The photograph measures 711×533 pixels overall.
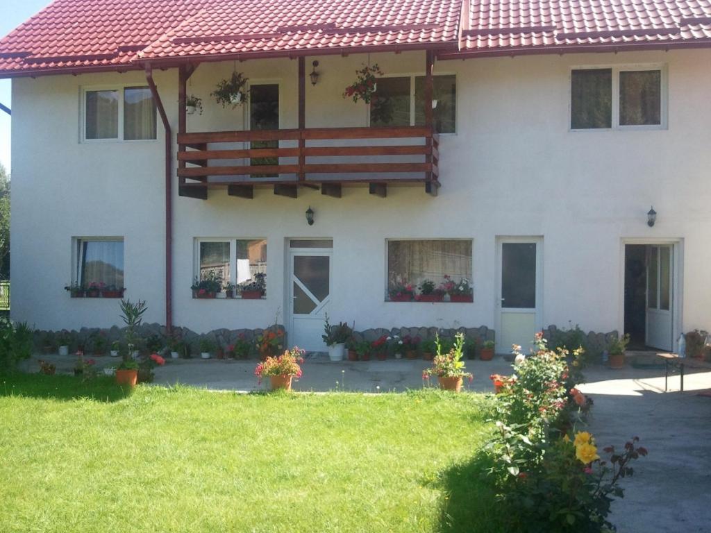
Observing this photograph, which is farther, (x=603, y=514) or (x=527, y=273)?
(x=527, y=273)

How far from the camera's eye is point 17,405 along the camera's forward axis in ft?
30.5

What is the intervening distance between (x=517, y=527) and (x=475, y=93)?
9.93 m

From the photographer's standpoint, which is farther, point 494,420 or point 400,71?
point 400,71

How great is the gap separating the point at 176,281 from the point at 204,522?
9627mm

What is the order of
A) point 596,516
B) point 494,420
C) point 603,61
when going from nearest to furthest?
1. point 596,516
2. point 494,420
3. point 603,61

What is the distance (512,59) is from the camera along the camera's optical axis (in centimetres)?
1347

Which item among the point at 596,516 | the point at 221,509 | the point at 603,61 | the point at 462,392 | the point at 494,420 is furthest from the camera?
the point at 603,61

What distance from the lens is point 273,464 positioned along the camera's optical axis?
674 cm

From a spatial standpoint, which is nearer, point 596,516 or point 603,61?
point 596,516

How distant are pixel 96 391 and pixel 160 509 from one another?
4906 millimetres

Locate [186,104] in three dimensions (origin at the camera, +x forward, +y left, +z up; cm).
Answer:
(1416, 319, 305)

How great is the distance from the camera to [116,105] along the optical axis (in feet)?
49.6

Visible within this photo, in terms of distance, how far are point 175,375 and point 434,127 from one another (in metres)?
6.13

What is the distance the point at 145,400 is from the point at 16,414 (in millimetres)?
1497

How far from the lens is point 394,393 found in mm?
9766

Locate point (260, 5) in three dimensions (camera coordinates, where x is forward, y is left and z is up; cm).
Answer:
(1577, 200, 549)

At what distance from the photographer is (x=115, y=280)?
15.1 m

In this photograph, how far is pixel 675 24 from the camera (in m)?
12.7

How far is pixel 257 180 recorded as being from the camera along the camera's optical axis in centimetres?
1359

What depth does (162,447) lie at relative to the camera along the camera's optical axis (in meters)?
7.30

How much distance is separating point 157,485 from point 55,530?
1.01 metres

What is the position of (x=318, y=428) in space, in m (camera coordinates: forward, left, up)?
(8.02, 0.40, -1.73)
